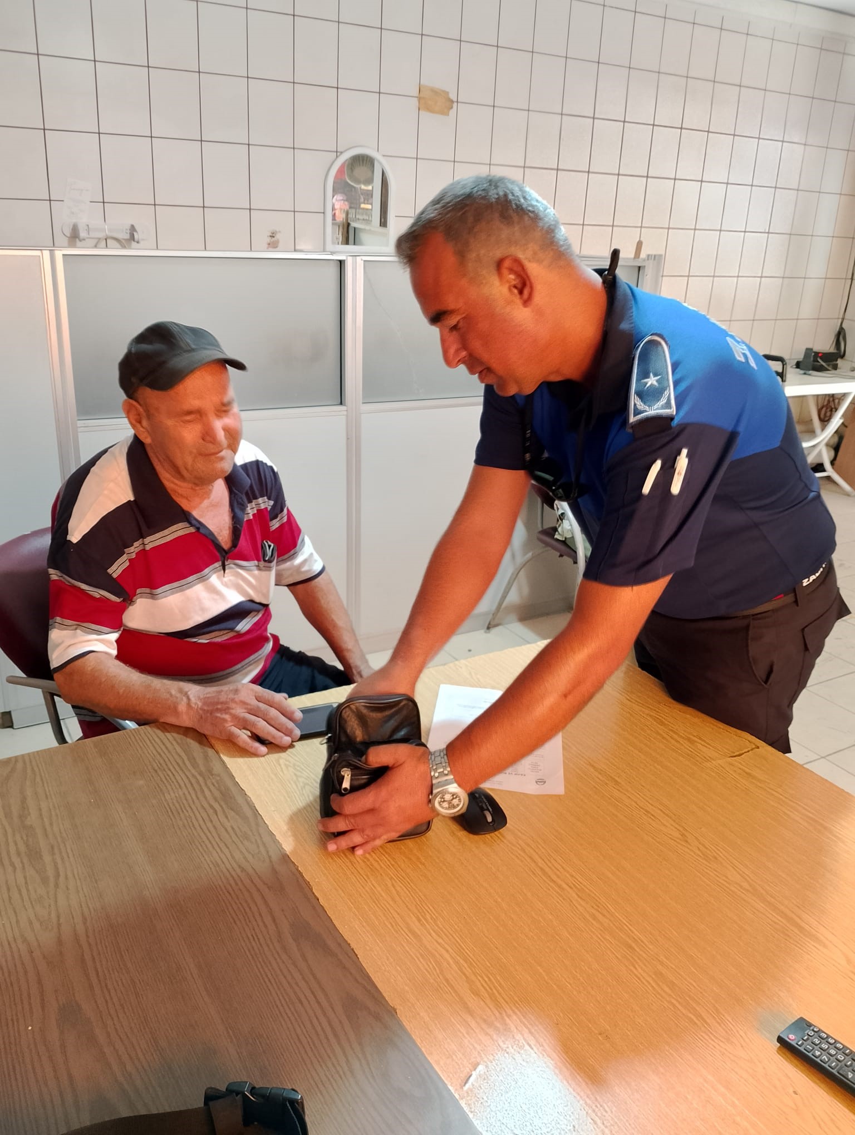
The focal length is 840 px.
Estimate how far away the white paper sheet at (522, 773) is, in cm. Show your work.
Edges: (435, 703), (564, 789)
True span across the line of sight ≈ 23.7 cm
Span in the image = √((564 - 435)² + (789 - 703)²) = 155 px
Depth = focal length · true span / span in the image = 840 · 23.7 / 155 = 128.4 cm
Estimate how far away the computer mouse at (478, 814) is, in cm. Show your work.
Edges: (470, 793), (504, 827)
True span across the line of sight ≈ 6.4 cm
Span in the image = √((504 - 470)² + (827 - 793)²) = 48 px
Depth = focal length · true span / span in the image = 840 · 6.4 / 48 = 112.0 cm
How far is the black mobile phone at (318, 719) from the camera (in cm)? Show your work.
Edges: (300, 709), (334, 709)
True span across the line of sight ≈ 5.4 cm
Span in the image = 334 - 300 = 34 px
Depth = focal length · true span / span in the image = 840 · 5.4 / 34 = 133.4 cm
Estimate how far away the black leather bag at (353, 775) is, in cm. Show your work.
Edges: (402, 694), (402, 839)
True span across the line of sight ≈ 19.4 cm
Span in the image = 839 - 694 = 145 px
Depth = focal length · true span / span in the image = 840 · 19.4 / 145 = 112.4 cm
